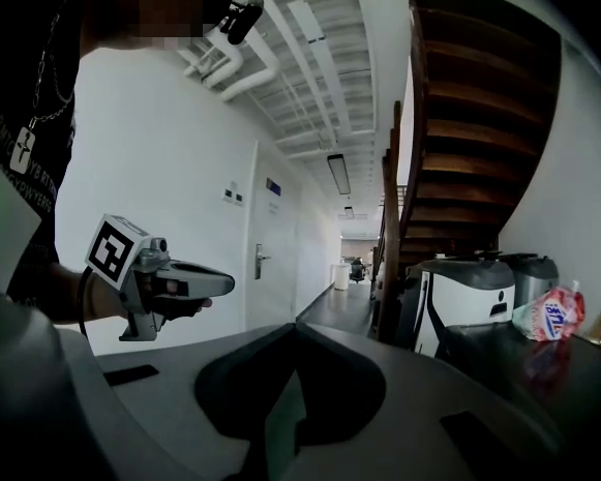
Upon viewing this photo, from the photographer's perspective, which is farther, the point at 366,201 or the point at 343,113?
the point at 366,201

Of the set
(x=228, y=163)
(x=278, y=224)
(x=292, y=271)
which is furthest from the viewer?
(x=292, y=271)

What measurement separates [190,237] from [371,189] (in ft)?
10.768

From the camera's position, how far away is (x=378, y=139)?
150.5 centimetres

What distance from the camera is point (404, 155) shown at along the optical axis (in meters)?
1.410

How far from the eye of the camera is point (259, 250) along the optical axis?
143.8cm

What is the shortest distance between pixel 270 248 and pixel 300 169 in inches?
57.12

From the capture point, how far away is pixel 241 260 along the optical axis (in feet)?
4.010

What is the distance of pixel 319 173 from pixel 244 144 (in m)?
1.842

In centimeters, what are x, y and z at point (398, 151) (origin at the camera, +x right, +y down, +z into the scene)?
(100.3, -91.6, 134.7)

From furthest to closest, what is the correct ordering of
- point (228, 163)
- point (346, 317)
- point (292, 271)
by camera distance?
point (346, 317), point (292, 271), point (228, 163)

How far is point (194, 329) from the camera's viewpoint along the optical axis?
786 millimetres

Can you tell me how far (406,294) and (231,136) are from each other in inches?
71.63

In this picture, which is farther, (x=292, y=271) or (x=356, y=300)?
(x=356, y=300)

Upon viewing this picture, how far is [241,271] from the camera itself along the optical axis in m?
1.221

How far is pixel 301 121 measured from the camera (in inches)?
59.72

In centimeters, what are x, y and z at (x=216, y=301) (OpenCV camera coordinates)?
(-59.0, 42.7, 96.9)

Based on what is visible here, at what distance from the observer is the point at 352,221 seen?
167.88 inches

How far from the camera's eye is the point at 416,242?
1.681m

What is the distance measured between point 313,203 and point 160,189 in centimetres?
260.8

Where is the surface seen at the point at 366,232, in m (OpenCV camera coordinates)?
(1.879, -0.246, 4.269)

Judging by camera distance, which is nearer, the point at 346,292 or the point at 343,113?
the point at 343,113

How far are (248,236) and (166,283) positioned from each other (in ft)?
3.836
